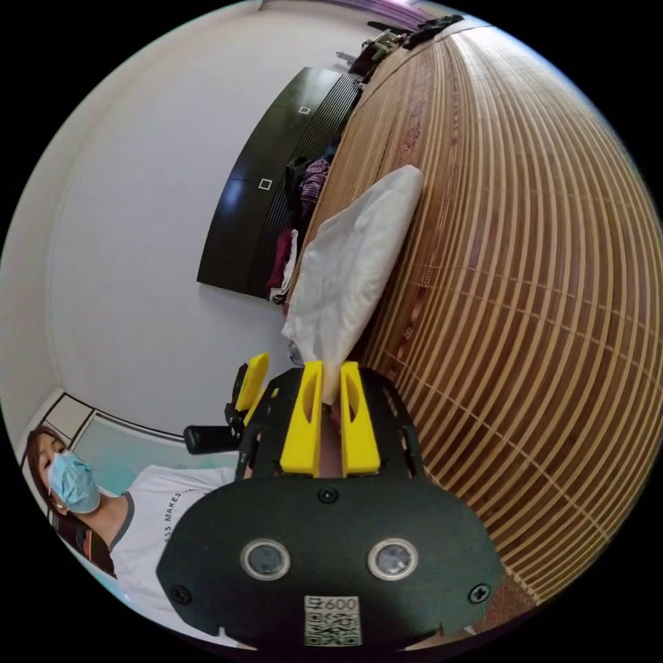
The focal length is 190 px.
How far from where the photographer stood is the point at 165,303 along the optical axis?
1203 mm

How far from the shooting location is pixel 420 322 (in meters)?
0.175

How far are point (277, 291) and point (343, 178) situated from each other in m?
0.574

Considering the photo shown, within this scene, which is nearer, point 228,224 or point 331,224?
point 331,224

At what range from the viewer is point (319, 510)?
0.040m

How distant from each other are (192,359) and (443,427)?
1.863 metres

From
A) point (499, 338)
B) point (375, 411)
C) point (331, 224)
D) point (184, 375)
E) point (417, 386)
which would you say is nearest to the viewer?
point (375, 411)

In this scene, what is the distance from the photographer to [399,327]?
8.03 inches

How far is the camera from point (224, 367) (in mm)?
1574

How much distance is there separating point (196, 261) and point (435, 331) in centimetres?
160.0

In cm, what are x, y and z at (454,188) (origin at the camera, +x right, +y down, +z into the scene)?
(12.6, -15.5, 13.7)

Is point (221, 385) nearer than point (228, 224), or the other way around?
point (228, 224)

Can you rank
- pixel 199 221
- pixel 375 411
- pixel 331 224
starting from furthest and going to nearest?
1. pixel 199 221
2. pixel 331 224
3. pixel 375 411

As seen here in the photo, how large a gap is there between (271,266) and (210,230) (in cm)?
52.5

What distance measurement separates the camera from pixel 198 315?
4.388 ft

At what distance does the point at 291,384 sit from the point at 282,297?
91.6 cm

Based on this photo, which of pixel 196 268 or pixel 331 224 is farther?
pixel 196 268

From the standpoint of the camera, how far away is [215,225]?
106.6 centimetres

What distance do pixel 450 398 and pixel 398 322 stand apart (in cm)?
10.2

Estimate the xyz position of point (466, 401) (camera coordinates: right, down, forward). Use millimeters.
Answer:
(98, 44, 116)

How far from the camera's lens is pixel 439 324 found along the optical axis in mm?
151

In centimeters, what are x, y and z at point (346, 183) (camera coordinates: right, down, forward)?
(4.7, -46.2, 46.3)

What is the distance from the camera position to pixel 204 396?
1617 millimetres
